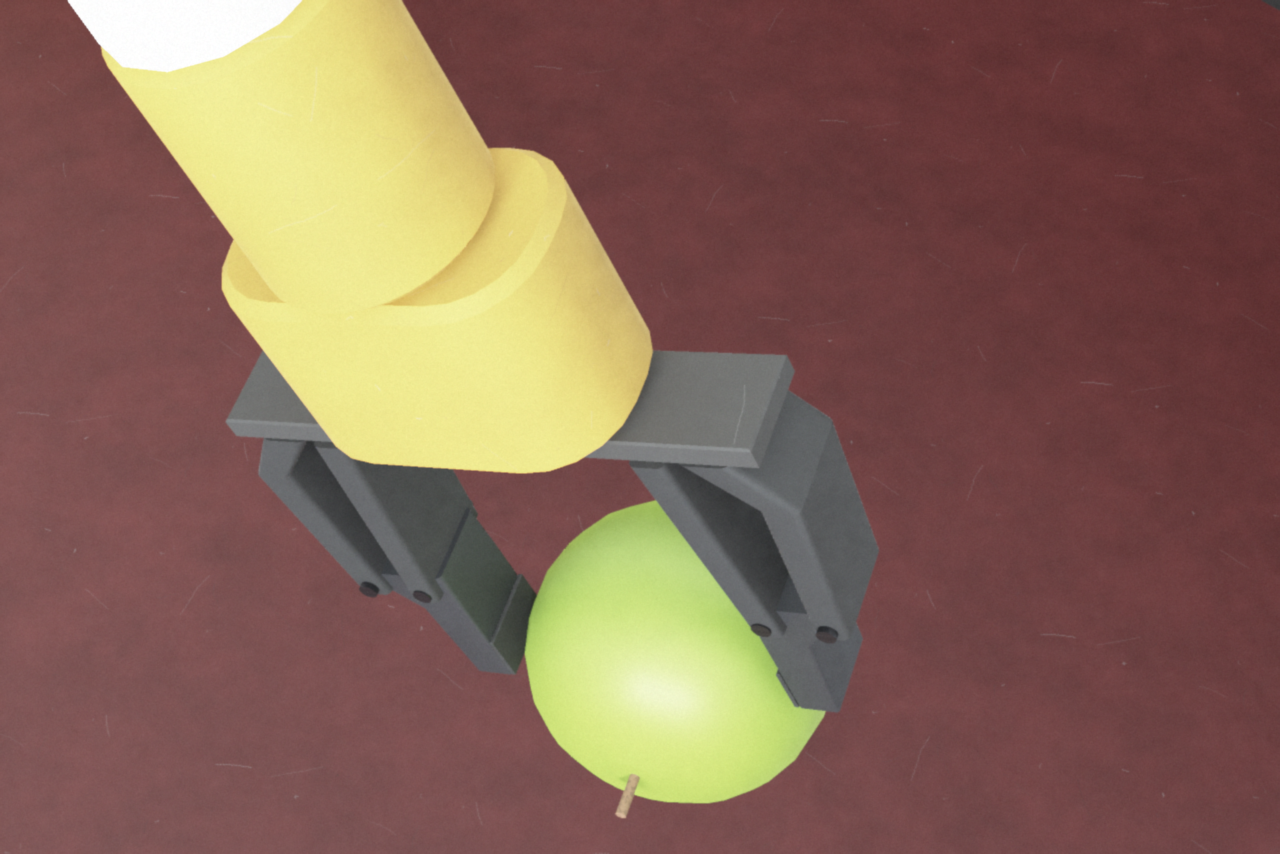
Looking at the point at x=652, y=483 and the point at x=674, y=116, the one further back is the point at x=674, y=116.
Ranking the point at x=0, y=247 and the point at x=561, y=361 by depth, the farther comes out as the point at x=0, y=247.
From where the picture was taken, the point at x=199, y=429 is about 1.9 meters away.
Relative to the camera, the point at x=187, y=182 sits at a depth of 2.1 meters.
Looking through the camera, the point at x=608, y=406 is about 0.4 meters away.
The segment joining the point at x=187, y=182 and the point at x=561, y=361 has a length of 1.7 meters.
